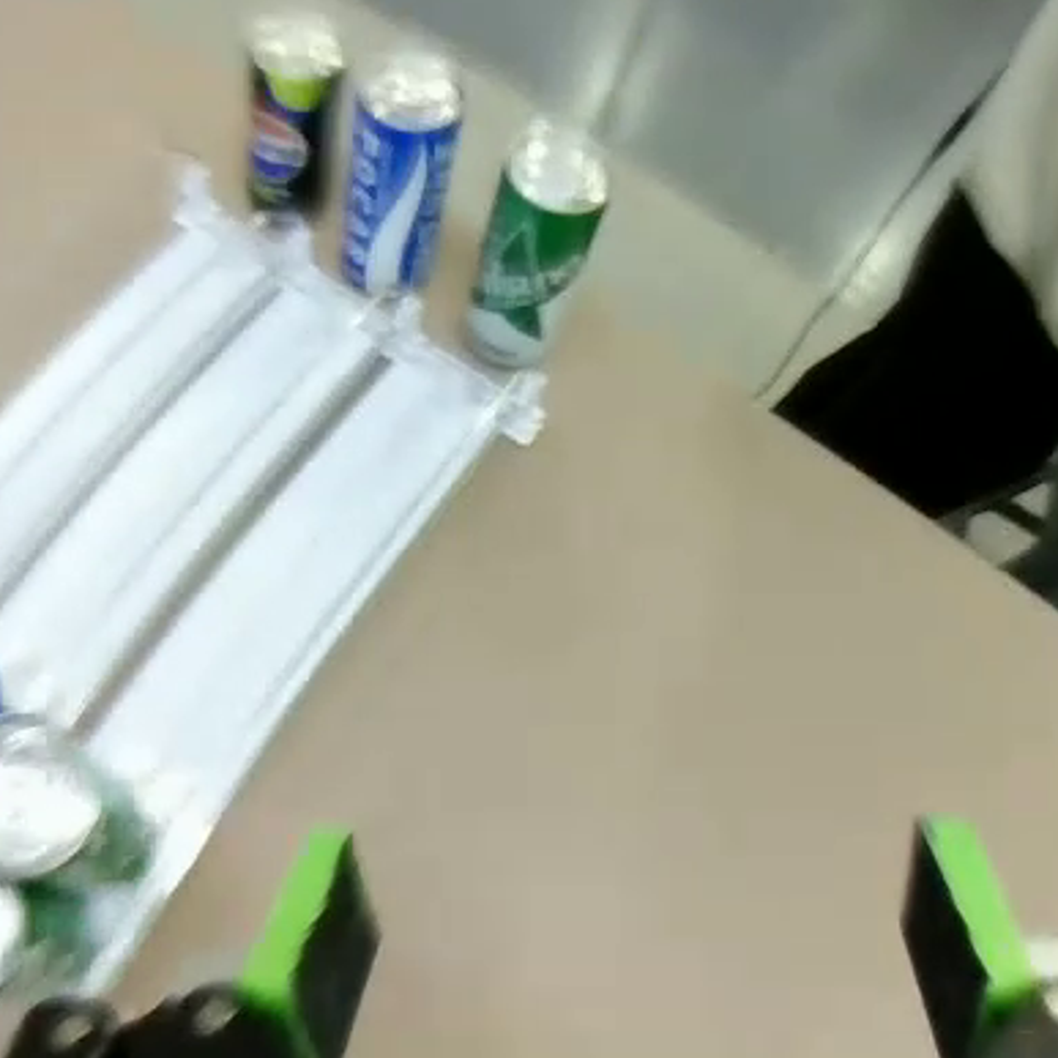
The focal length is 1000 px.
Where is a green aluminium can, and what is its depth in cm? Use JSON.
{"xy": [545, 217], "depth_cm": 42.1}
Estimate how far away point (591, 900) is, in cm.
43.6
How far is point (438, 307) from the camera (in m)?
0.532
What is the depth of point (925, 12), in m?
2.535
